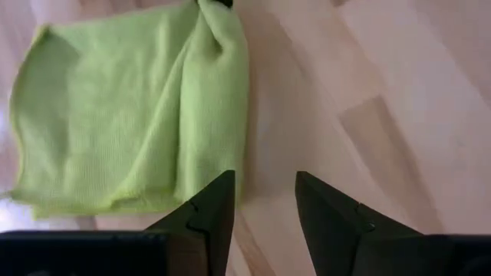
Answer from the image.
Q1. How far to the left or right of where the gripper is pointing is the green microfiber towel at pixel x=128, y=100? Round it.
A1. Left 10 centimeters

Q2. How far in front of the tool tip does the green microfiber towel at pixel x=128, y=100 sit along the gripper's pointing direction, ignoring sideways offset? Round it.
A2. About 9 centimeters

